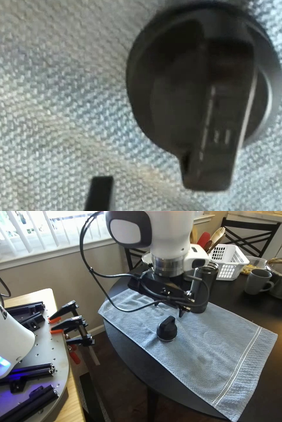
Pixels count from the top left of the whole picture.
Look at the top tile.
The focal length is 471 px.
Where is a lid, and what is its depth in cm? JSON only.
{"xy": [187, 80], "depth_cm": 19.6}
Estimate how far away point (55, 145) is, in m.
0.287
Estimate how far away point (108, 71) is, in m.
0.264
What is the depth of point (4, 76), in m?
0.263
